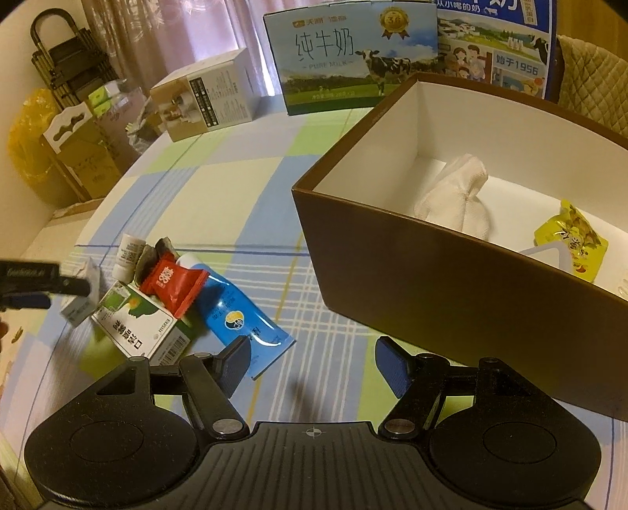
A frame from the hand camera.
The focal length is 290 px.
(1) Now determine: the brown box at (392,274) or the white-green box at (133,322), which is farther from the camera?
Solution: the white-green box
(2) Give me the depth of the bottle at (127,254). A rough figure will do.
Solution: 250mm
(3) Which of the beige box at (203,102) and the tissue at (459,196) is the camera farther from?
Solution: the beige box
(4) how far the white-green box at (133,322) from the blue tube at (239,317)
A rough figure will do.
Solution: 101mm
